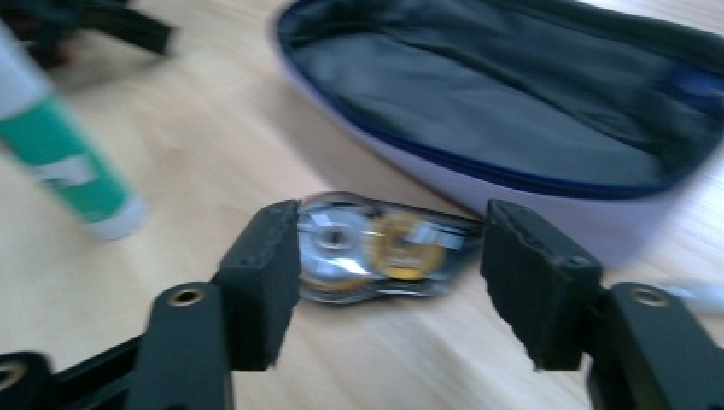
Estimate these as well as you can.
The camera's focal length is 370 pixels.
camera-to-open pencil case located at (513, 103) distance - 20.6cm
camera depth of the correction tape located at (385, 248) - 14.9cm
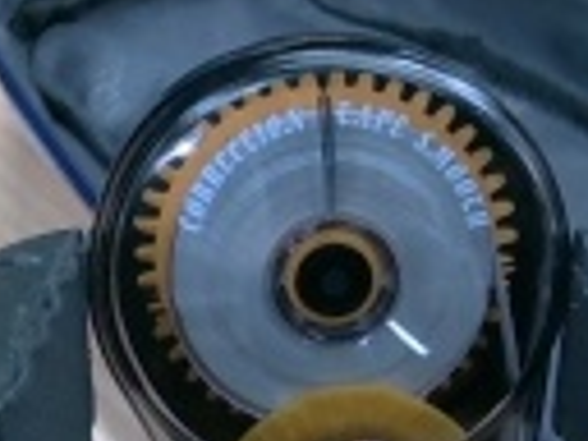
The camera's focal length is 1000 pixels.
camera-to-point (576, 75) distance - 22.6cm
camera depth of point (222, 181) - 9.4cm
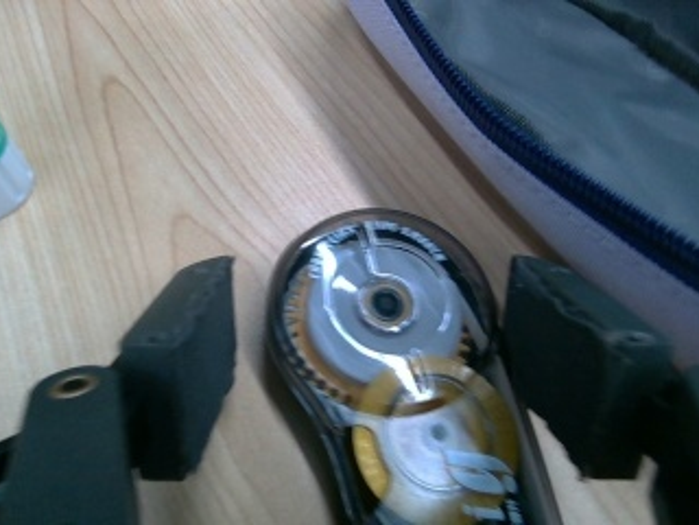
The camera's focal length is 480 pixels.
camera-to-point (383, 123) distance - 14.7cm
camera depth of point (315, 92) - 15.2cm
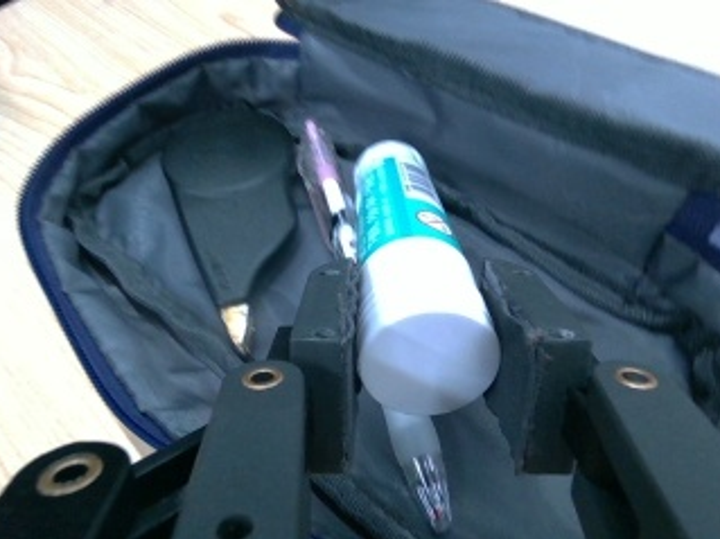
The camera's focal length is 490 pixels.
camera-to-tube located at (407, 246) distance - 9.8cm
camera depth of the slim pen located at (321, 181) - 17.3cm
